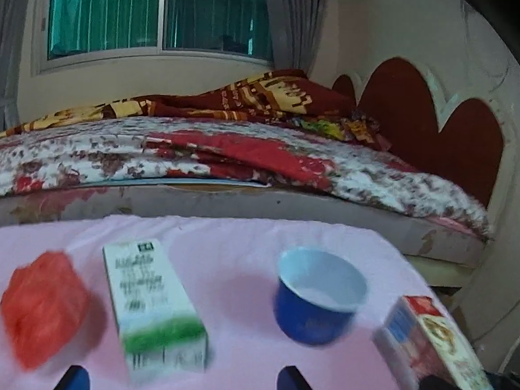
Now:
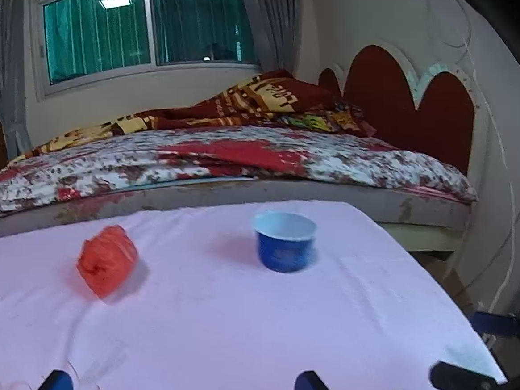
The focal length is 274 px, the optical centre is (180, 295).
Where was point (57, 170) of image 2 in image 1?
[20, 153]
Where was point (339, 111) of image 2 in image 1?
[355, 120]
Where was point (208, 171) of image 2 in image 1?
[208, 170]
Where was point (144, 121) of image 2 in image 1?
[140, 105]
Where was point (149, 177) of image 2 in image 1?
[130, 169]
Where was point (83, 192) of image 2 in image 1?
[45, 184]
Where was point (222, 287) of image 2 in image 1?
[218, 368]
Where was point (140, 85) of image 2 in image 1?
[142, 68]
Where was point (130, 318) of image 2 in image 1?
out of view
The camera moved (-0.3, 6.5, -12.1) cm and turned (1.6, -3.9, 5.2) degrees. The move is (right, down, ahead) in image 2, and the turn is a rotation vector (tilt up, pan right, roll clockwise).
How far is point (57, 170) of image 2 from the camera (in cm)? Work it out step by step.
Match in image 1: (20, 153)
Lens distortion: too large to triangulate
Depth by eye ≈ 52.0 cm
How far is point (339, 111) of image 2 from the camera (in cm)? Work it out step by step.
Match in image 1: (355, 120)
Lens distortion: too large to triangulate
Depth by eye ≈ 99.3 cm
